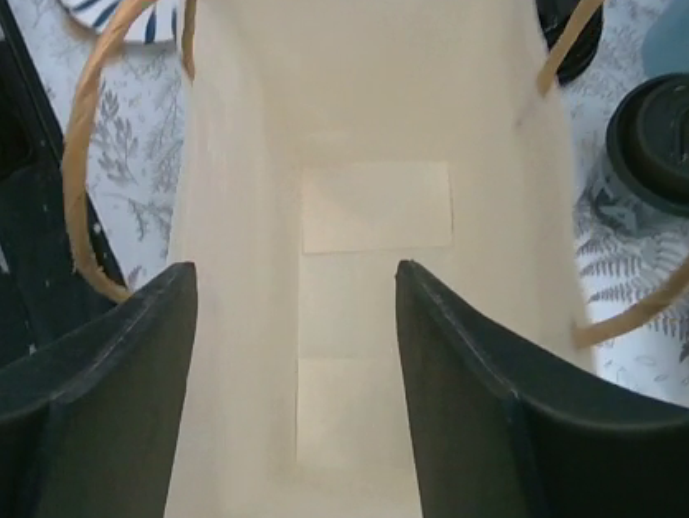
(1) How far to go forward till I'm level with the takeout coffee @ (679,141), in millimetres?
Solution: Still 177 millimetres.
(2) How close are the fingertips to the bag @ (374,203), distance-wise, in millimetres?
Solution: Estimated at 292 millimetres.
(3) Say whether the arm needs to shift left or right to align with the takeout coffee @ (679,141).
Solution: It's right for the takeout coffee @ (679,141).
